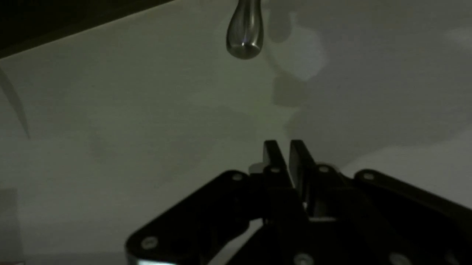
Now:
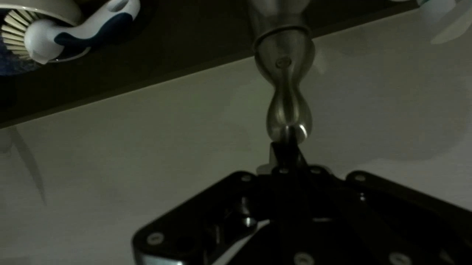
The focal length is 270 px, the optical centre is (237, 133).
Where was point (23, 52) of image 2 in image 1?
out of view
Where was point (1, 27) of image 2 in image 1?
out of view
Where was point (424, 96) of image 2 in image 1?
[404, 16]
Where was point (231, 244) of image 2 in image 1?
on the gripper
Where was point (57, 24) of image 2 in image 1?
out of view
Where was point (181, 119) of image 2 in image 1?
[162, 49]
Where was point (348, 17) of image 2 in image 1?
out of view
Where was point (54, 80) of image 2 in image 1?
[33, 11]
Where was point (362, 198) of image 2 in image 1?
on the gripper
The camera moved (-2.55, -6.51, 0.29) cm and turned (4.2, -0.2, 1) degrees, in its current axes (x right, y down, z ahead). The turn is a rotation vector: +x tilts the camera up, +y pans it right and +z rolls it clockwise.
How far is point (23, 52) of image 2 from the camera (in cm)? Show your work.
Match in image 1: out of view, so can't triangulate
Estimated depth ~ 31.6 cm
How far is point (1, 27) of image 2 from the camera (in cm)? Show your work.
Match in image 1: out of view, so can't triangulate
Estimated depth ~ 29.6 cm
